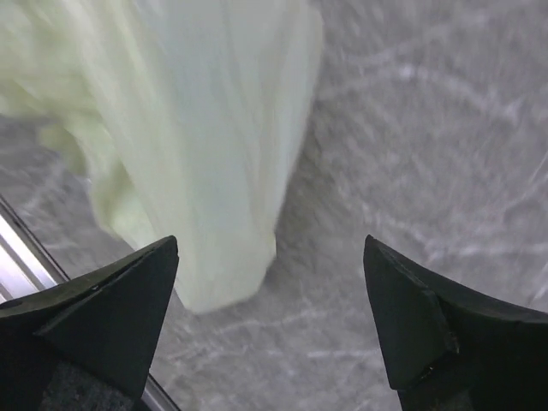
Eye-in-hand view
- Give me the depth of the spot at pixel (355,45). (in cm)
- 38.6 cm, roughly.
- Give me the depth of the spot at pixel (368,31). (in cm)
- 38.8 cm, roughly.
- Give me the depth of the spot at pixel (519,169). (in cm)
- 40.3 cm, roughly.
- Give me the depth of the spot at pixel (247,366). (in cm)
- 36.1 cm, roughly.
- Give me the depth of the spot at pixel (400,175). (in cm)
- 38.6 cm, roughly.
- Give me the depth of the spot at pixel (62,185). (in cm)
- 34.7 cm, roughly.
